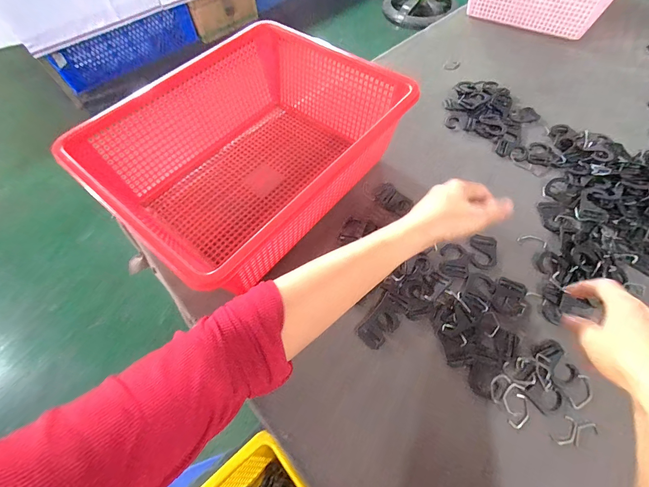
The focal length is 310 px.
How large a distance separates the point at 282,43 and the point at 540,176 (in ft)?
1.57

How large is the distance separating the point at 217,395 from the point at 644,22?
3.745ft

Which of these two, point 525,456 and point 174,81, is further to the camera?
point 174,81

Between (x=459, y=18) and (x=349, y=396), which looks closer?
(x=349, y=396)

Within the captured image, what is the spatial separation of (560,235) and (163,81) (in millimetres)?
613

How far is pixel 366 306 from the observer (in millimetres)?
393

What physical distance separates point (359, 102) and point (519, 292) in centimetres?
36.3

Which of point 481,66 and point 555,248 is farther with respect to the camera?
point 481,66

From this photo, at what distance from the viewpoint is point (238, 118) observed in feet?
1.88

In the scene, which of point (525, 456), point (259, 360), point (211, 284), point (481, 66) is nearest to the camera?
point (259, 360)

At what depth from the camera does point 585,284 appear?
0.32 m

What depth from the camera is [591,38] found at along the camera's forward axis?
2.298 feet

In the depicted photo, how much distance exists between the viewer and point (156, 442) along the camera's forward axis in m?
0.19

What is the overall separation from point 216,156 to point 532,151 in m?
0.54

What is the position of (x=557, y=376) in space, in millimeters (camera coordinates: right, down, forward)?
(263, 150, 352)

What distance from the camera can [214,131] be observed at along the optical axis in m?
0.55

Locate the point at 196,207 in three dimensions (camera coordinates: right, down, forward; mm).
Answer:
(-206, -57, 496)

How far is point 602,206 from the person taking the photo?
0.46 metres

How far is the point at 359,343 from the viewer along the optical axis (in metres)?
0.37

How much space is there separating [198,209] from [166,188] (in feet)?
0.24

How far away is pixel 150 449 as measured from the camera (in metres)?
0.19

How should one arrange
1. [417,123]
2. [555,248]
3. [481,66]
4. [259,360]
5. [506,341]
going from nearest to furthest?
1. [259,360]
2. [506,341]
3. [555,248]
4. [417,123]
5. [481,66]

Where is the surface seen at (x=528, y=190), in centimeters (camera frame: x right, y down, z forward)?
(31.6, -8.2, 48.4)
